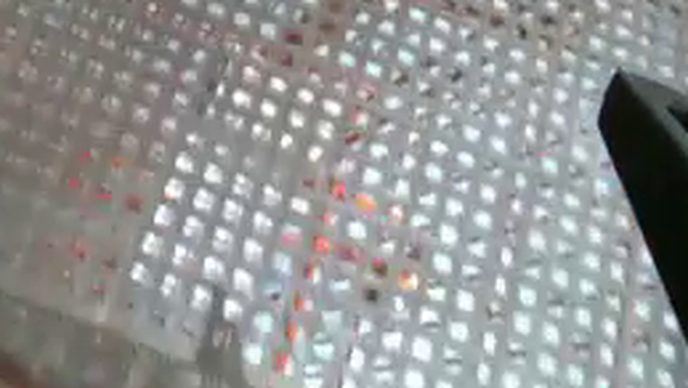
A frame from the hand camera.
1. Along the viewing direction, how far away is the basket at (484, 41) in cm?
38.2cm
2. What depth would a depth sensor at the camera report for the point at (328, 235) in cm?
32.3cm
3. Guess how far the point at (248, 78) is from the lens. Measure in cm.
33.8cm
